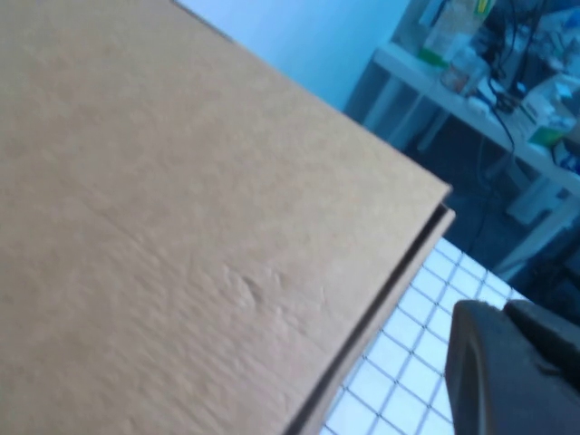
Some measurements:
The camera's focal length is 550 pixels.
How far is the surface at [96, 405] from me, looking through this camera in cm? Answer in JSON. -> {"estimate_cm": 14.3}
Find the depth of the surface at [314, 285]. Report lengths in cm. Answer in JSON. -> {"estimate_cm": 20.1}
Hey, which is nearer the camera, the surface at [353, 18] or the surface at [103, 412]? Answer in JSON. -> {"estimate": "surface at [103, 412]"}
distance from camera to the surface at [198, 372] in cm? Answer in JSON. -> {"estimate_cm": 16.0}
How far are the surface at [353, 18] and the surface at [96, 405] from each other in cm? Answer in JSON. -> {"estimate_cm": 92.8}
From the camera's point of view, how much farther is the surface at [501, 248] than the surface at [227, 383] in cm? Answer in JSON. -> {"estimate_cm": 196.7}
